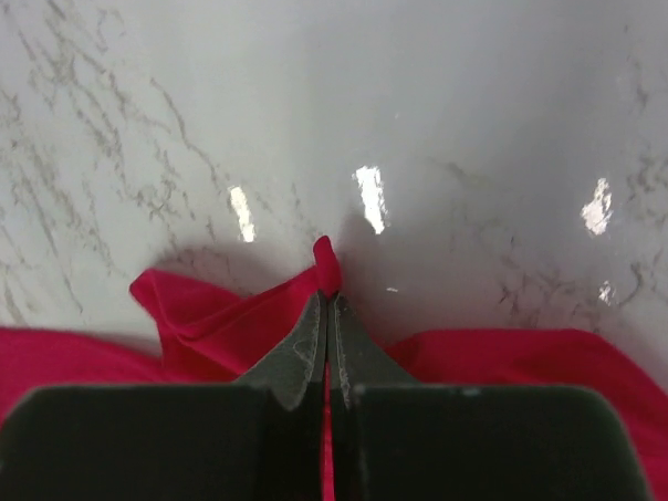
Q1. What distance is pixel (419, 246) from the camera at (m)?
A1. Looking through the camera, pixel (419, 246) is about 0.148 metres away.

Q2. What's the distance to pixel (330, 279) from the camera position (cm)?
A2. Pixel (330, 279) is at a depth of 15.5 centimetres.

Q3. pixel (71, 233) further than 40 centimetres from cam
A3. nope

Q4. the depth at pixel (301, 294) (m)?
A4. The range from the camera to pixel (301, 294) is 0.172 metres.

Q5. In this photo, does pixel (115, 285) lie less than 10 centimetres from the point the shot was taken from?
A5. nope

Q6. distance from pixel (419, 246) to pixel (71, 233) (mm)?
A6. Between pixel (419, 246) and pixel (71, 233), the distance is 187 millimetres.

